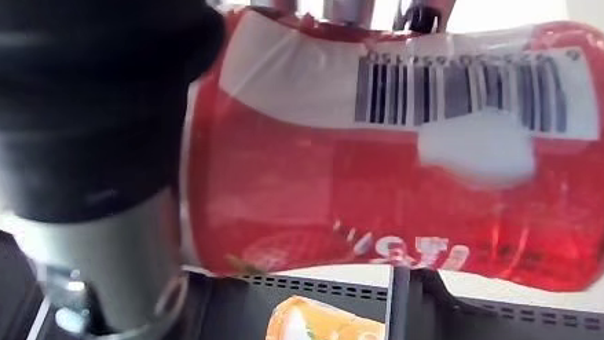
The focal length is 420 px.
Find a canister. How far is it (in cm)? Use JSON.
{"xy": [427, 174], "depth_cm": 8.3}
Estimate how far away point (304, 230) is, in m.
0.084
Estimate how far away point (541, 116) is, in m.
0.084
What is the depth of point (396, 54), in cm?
9.3
